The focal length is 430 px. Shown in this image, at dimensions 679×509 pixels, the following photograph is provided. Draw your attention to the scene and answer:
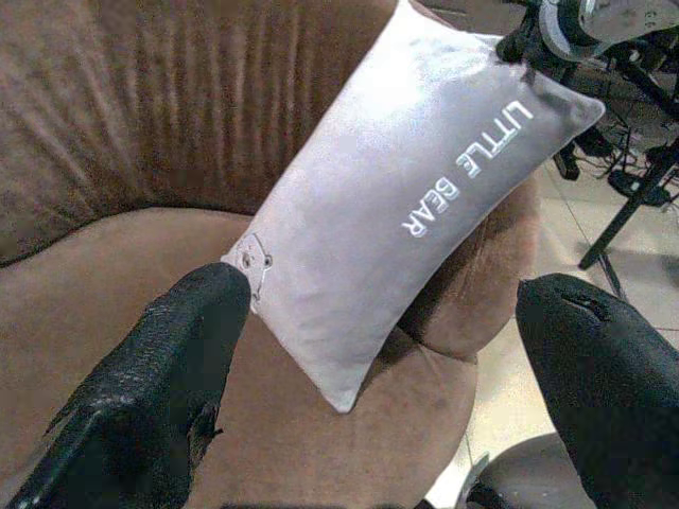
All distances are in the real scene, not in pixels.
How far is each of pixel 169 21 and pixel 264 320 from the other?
42.4 cm

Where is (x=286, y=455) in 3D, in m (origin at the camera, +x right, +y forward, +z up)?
(-0.059, 0.455, -0.213)

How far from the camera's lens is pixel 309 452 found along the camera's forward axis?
0.46 metres

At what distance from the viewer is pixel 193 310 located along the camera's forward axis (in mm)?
74

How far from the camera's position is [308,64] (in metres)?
0.60

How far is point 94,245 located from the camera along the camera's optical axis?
0.63 m

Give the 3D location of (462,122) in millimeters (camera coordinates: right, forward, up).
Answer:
(115, 415, 128)

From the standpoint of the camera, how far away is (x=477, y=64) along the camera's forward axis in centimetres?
41.7

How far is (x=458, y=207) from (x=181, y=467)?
0.40 m

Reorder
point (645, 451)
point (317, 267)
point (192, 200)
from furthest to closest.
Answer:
point (192, 200) > point (317, 267) > point (645, 451)

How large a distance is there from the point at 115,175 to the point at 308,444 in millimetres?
482

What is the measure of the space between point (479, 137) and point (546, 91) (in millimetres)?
69

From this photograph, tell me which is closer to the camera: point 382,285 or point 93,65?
point 382,285

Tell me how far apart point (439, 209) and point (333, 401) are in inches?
9.89

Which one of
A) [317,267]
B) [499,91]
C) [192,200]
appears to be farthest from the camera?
[192,200]

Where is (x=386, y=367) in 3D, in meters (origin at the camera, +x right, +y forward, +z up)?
(0.056, 0.554, -0.145)

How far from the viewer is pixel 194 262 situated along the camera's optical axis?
61.6cm

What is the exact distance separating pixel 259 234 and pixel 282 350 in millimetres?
147

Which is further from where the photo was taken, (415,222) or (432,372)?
(432,372)

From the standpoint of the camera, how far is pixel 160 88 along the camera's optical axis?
1.977ft

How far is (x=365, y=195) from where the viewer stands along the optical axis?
0.46 meters

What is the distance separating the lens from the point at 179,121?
24.61 inches
